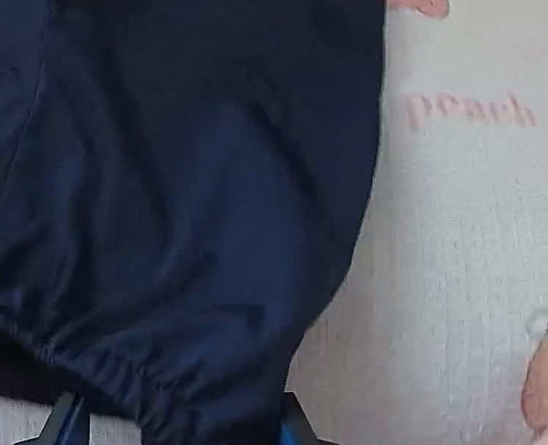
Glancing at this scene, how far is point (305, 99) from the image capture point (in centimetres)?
15.7

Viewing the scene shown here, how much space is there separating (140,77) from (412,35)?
118mm

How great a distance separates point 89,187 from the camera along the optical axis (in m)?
0.128

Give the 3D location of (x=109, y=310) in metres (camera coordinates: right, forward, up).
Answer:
(-0.042, 0.111, -0.023)

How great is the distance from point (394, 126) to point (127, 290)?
10.9 cm

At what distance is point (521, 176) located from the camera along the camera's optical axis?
15.8 cm

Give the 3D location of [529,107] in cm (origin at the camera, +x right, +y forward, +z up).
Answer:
(11.4, 17.4, 5.4)

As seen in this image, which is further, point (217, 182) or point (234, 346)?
point (217, 182)

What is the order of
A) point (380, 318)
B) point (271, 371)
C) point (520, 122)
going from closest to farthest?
point (271, 371) → point (380, 318) → point (520, 122)

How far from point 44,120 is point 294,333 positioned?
0.353 ft

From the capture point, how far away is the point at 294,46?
168mm

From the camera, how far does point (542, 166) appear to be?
0.161m

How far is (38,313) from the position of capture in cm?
10.7

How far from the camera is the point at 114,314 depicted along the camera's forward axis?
0.361ft

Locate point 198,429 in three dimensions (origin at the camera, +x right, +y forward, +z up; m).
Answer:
(-0.016, 0.095, -0.047)

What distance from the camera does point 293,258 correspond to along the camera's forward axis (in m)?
0.121

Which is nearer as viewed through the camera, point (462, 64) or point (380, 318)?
point (380, 318)

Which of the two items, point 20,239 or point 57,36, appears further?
point 57,36

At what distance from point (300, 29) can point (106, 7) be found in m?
0.080

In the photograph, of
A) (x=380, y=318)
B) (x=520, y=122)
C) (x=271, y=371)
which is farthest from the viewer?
(x=520, y=122)

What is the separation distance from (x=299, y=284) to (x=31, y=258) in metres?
0.075

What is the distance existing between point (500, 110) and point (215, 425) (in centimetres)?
16.3

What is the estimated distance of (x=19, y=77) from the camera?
15.3 cm
